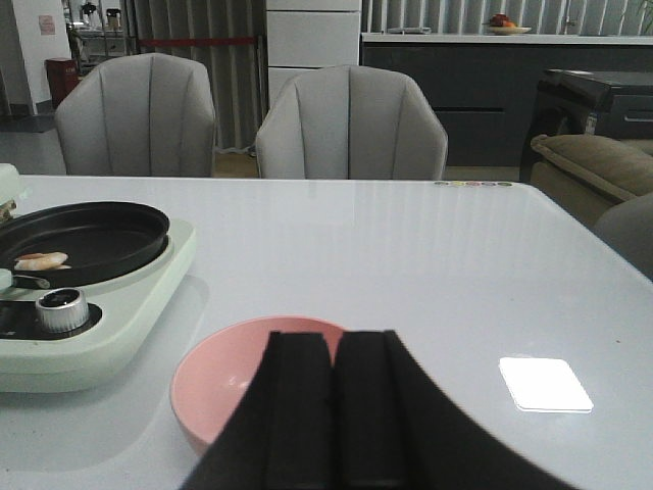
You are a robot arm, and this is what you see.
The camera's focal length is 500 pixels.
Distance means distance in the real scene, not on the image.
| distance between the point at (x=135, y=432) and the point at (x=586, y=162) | 1.426 meters |
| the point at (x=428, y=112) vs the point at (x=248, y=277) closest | the point at (x=248, y=277) |
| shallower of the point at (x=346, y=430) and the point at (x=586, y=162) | the point at (x=346, y=430) |
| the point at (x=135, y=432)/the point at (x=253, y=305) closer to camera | the point at (x=135, y=432) |
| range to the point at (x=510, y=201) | 0.839 meters |
